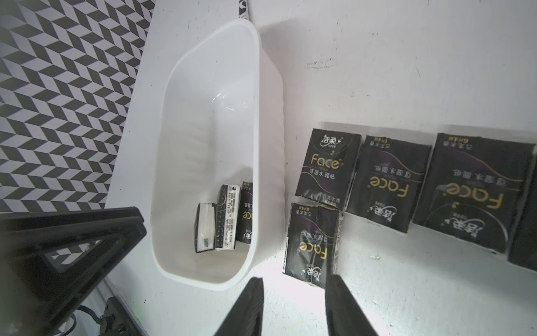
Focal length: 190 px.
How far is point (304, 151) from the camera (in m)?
0.196
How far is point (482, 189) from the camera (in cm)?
11.1
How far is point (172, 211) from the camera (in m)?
0.252
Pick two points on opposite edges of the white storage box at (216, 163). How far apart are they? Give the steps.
Physical size ~ 23.7 cm
Edge pixels: (215, 31), (218, 289)
Size in pixels = sqrt((218 - 215)**2 + (289 - 31)**2) = 258 px
